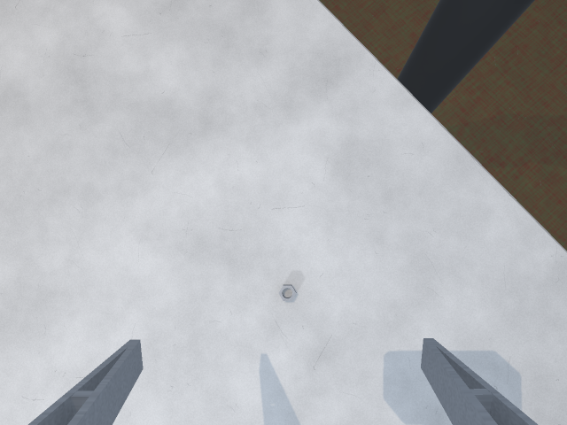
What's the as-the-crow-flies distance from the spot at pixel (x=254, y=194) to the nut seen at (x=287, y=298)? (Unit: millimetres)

71 mm

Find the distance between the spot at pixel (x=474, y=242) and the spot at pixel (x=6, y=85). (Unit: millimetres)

342 mm

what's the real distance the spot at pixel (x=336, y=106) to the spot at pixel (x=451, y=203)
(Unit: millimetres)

99 mm

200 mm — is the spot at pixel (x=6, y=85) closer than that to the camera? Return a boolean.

false

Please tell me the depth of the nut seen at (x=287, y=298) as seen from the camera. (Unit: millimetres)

223 mm

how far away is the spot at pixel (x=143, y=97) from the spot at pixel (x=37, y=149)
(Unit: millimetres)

83 mm

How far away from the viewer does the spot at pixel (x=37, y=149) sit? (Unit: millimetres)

249 mm

